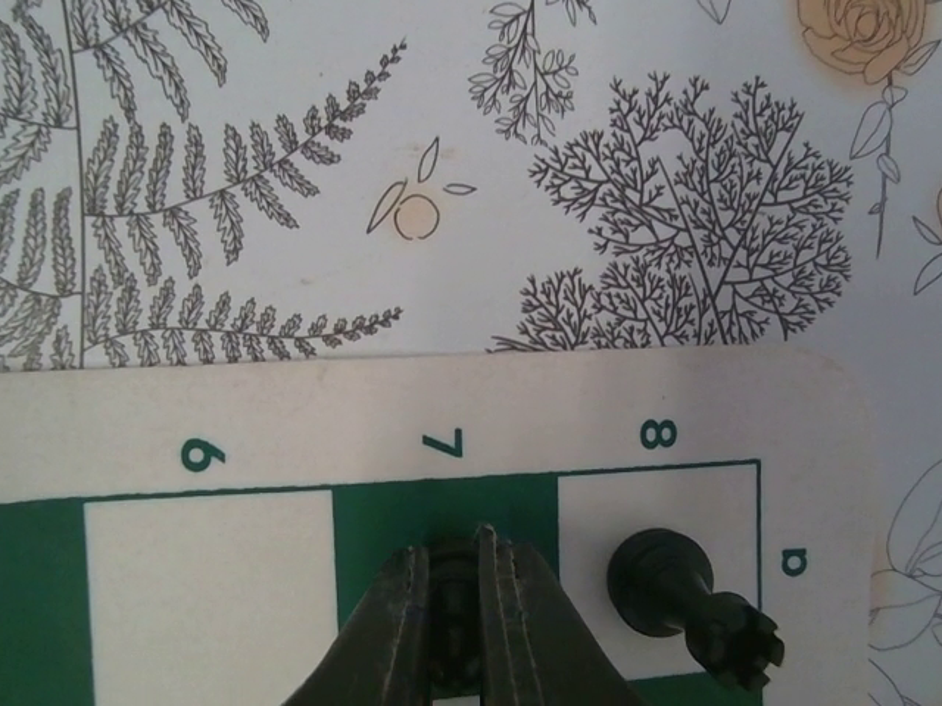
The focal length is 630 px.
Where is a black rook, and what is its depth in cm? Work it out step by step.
Position in the image: (688, 596)
Opposite edges: (615, 550), (775, 666)
Apparent size = sqrt((775 - 615)^2 + (666 - 550)^2) = 198 px
Physical size: about 3.0 cm
Depth = focal length * physical size / apparent size = 630 * 3.0 / 198 = 9.5 cm
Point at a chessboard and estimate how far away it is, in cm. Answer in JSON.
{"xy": [268, 412], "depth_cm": 9.9}
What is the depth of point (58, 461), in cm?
9.5
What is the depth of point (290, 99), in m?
0.099
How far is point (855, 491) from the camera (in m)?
0.115
